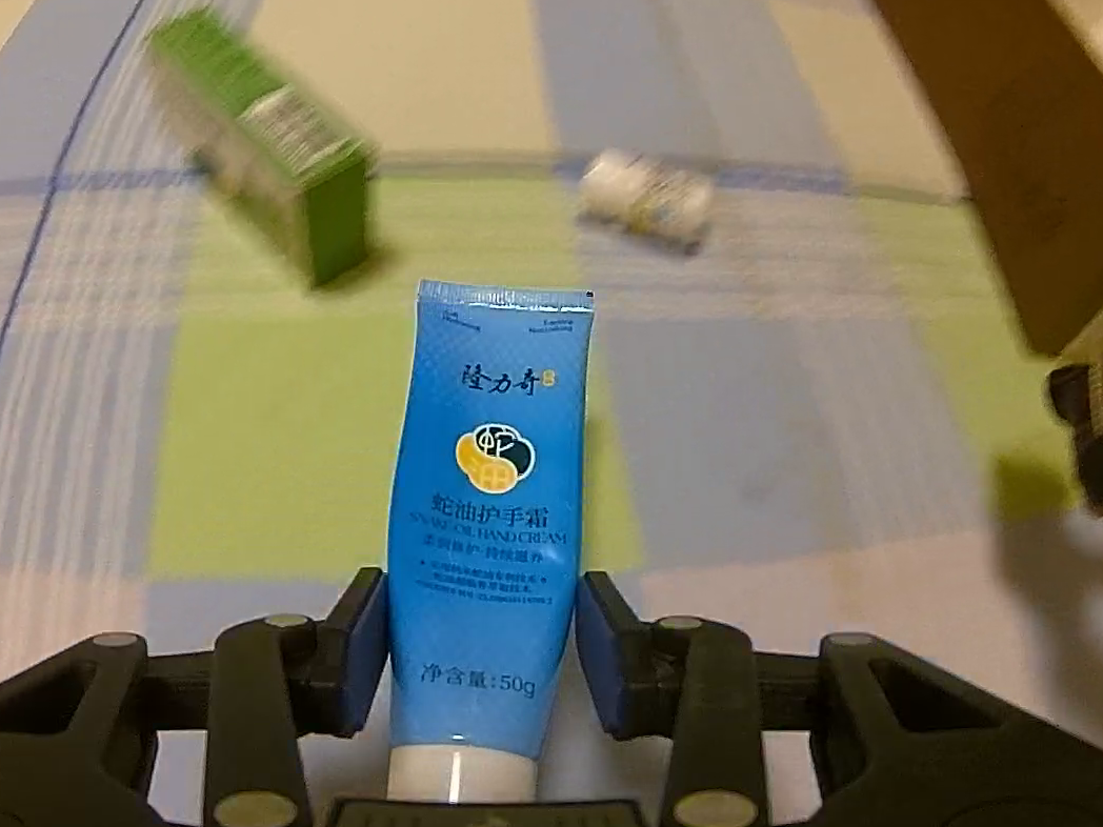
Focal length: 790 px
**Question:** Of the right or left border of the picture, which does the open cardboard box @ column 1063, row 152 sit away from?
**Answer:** Left

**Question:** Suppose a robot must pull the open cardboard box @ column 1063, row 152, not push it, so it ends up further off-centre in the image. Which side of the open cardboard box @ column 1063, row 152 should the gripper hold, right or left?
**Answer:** Right

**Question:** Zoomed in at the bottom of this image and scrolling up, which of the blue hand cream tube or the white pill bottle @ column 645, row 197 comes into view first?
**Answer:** The blue hand cream tube

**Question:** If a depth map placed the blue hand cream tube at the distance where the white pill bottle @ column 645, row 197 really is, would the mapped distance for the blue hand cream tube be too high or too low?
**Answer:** Too high

